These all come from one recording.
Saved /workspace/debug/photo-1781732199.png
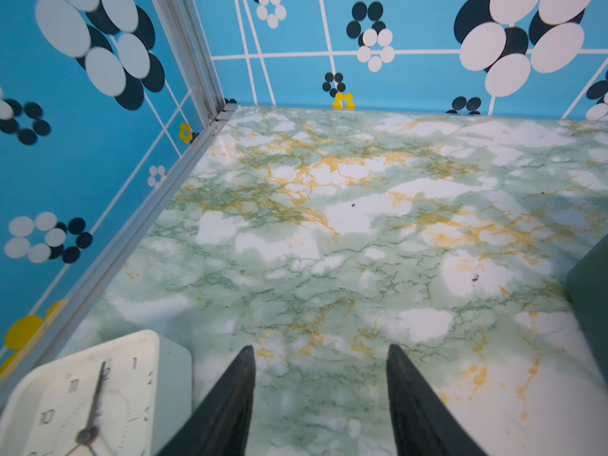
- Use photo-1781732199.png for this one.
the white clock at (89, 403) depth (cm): 16.2
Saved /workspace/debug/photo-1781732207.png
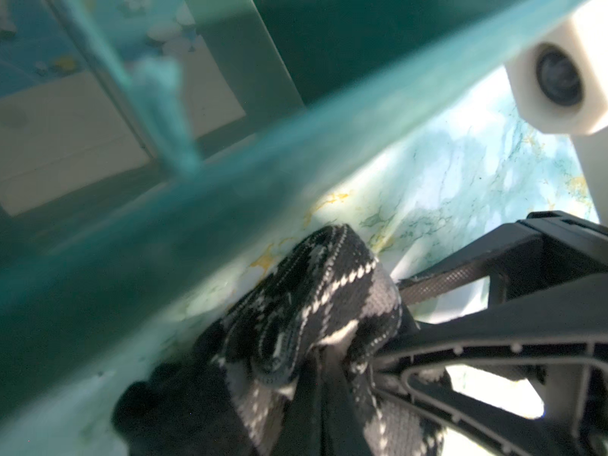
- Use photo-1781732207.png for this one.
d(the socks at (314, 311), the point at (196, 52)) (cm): 9.3
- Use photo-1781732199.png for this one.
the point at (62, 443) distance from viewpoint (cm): 15.3
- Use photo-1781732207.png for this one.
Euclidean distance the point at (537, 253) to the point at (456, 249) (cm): 4.5
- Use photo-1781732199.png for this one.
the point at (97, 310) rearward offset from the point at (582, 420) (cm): 8.0
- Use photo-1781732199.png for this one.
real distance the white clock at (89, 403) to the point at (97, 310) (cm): 9.3
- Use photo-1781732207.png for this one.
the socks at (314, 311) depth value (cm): 7.8
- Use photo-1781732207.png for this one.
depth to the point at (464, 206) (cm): 15.1
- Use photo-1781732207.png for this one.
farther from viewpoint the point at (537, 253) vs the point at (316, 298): point at (537, 253)
